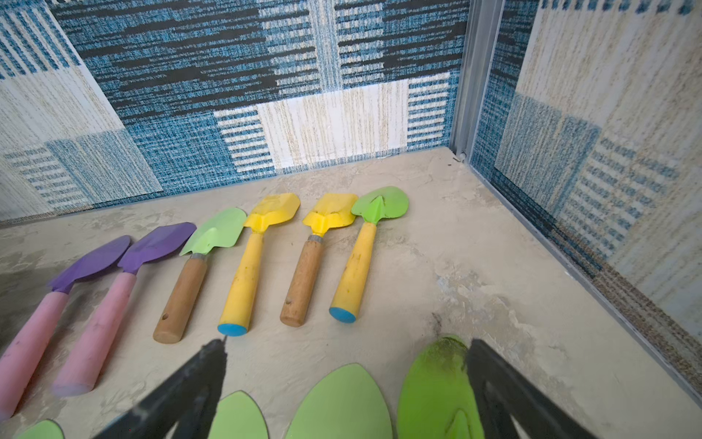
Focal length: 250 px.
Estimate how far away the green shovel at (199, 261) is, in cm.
30.1
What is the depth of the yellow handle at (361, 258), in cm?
24.8
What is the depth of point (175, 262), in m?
0.307
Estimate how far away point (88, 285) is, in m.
0.296
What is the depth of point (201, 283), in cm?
27.9
